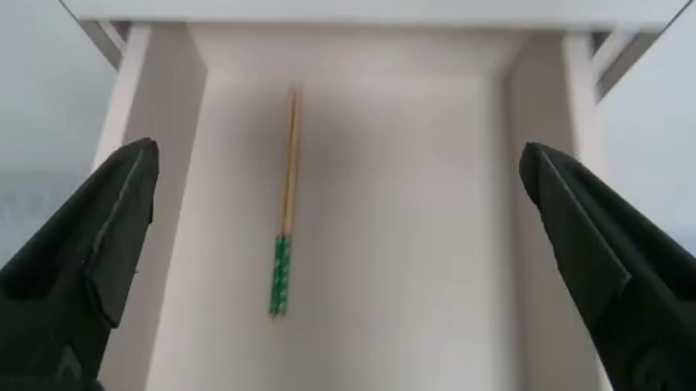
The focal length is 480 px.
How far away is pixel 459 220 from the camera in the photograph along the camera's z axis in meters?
0.472

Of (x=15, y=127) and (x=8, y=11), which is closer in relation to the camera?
(x=8, y=11)

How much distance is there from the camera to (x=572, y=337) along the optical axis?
34.6 cm

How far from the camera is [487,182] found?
19.06 inches

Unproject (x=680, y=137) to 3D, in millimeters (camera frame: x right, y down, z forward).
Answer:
(356, -63, 542)

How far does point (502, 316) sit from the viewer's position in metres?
0.441

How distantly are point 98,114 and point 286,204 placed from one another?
23.2 cm

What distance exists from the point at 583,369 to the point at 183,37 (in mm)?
417

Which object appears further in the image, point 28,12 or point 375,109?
point 375,109

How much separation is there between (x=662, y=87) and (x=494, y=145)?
0.149 metres

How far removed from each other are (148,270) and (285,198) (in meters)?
0.145

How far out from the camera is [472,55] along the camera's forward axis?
0.484 meters

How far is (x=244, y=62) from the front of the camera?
0.487 metres

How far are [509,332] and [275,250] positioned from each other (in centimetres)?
22.0

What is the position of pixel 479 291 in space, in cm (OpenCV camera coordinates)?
(11.7, 8.6, 44.9)

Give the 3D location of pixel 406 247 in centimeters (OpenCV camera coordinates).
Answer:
(5.4, 4.8, 46.2)

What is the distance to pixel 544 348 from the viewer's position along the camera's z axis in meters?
0.392

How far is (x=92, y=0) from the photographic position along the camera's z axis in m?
0.330

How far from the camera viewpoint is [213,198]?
47.2cm

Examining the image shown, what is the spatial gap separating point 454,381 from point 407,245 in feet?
0.398
